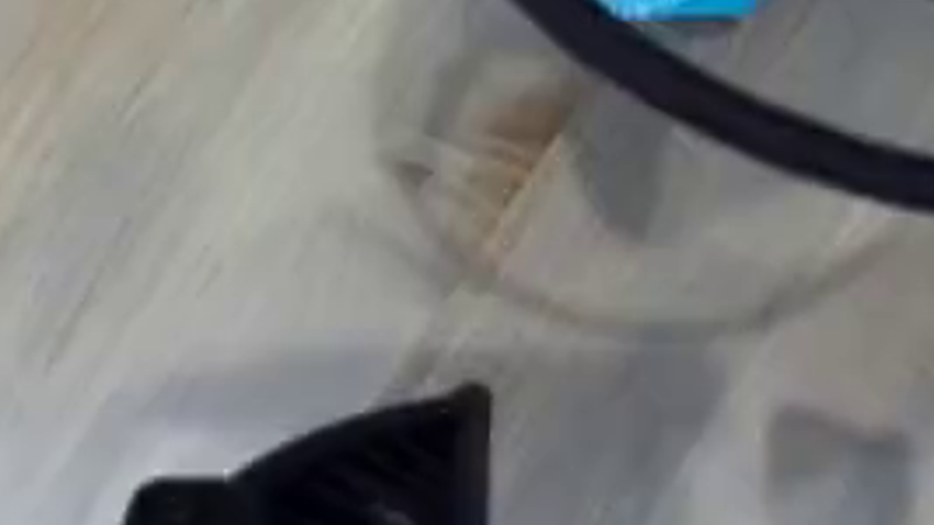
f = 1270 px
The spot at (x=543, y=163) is 0.00 m above the table.
